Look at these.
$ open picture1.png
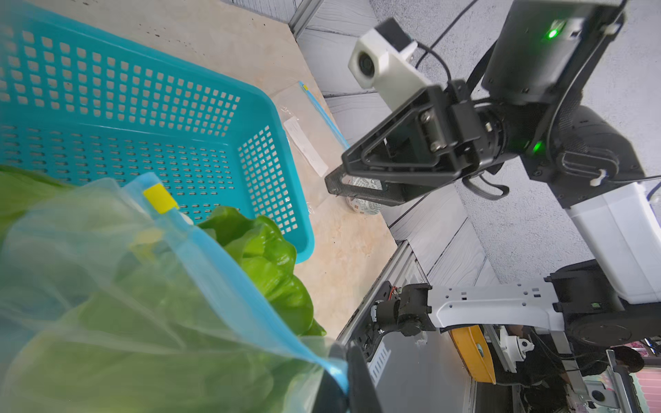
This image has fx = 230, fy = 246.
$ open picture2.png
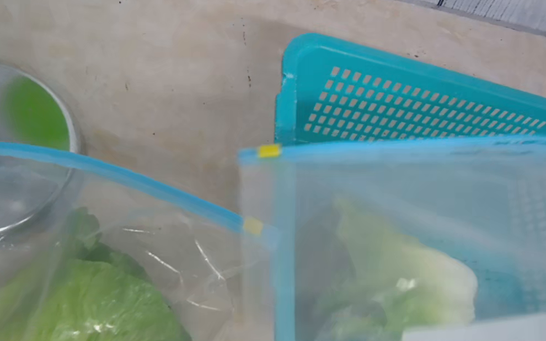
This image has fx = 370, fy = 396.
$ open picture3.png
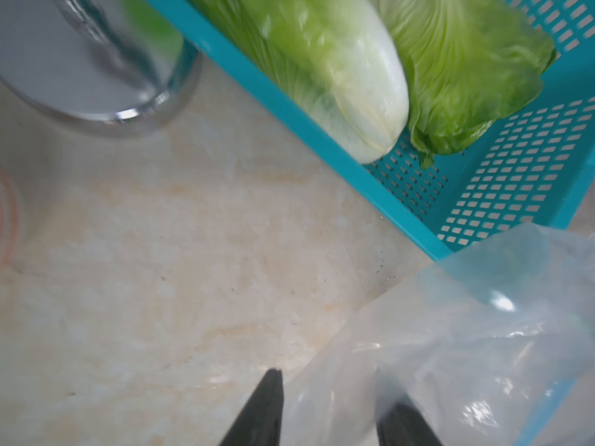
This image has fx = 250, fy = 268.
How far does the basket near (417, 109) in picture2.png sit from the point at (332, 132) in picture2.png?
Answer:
Somewhere around 8.2 centimeters.
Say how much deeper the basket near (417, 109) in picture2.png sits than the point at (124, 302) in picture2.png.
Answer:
Depth difference is 15.1 centimeters.
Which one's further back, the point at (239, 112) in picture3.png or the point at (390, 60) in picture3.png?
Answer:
The farther one is the point at (239, 112) in picture3.png.
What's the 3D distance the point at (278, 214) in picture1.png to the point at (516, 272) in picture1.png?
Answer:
Roughly 69.0 centimeters in a straight line.
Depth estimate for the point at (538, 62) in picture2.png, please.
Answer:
Around 58.6 centimeters.
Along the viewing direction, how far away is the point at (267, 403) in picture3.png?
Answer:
Roughly 7.3 centimeters.
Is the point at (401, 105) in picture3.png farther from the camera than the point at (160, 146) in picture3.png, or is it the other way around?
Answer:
I think the point at (160, 146) in picture3.png.
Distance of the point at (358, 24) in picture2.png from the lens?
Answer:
The depth is 49.4 centimeters.
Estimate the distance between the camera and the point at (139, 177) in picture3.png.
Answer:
It's about 22.5 centimeters away.
